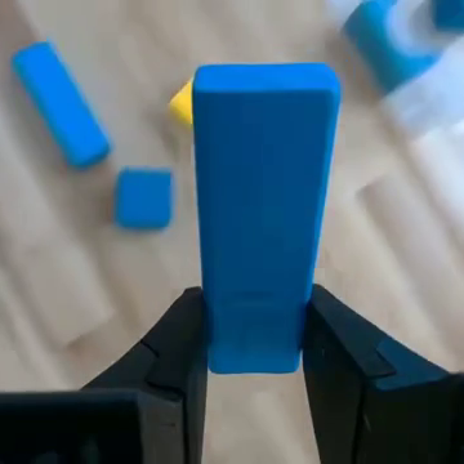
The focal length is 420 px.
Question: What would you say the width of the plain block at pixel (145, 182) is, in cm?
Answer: 3.0 centimetres

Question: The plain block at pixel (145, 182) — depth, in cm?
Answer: 23.8 centimetres

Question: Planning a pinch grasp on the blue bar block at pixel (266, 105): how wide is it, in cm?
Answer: 2.4 centimetres

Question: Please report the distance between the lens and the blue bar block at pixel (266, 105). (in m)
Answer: 0.070 metres

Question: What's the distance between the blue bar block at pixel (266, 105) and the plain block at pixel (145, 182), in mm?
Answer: 175 millimetres

